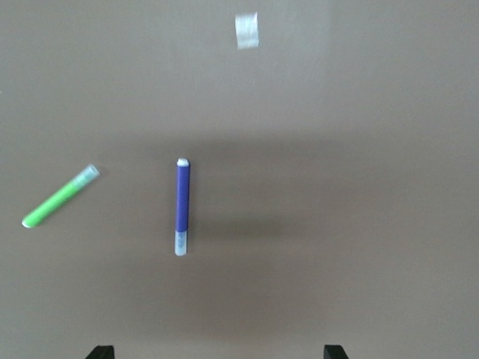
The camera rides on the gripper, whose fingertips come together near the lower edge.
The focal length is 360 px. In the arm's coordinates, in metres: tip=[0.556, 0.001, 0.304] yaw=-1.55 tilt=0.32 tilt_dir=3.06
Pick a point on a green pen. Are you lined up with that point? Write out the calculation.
Green pen: at (90, 174)
Going straight down, the gripper lands at: (242, 170)
Offset right in the picture ≈ -0.195 m
Offset up in the picture ≈ -0.001 m
Picture right, in the arm's axes = (cos(yaw), sin(yaw)) = (cos(-1.55), sin(-1.55)) = (0.021, -1.000)
Picture up, in the arm's axes = (-sin(yaw), cos(yaw)) = (1.000, 0.021)
Move = offset right × picture right + offset up × picture up = -0.195 × (0.021, -1.000) + (-0.001) × (1.000, 0.021) = (-0.005, 0.195) m
Goal = tip + move = (0.556, 0.001) + (-0.005, 0.195) = (0.551, 0.196) m
Length of the move = √((-0.005)² + 0.195²) = 0.195 m
Lined up (within 0.02 m)? 0.195 ≥ 0.02, so no
